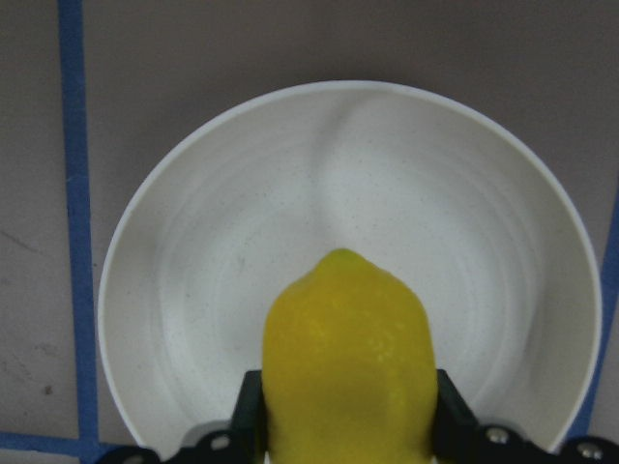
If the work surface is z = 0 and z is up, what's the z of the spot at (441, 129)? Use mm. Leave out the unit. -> 15
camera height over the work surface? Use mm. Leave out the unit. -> 219
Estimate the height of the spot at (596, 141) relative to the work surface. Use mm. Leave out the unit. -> 0
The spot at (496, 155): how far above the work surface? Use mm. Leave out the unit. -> 19
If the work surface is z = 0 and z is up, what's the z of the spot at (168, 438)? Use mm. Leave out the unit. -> 34
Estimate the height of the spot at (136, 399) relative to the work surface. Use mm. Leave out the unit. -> 36
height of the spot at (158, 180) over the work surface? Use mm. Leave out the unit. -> 28
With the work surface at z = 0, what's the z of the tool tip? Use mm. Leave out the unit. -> 73
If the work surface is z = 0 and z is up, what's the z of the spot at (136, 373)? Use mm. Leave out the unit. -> 31
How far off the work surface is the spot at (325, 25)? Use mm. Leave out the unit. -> 0
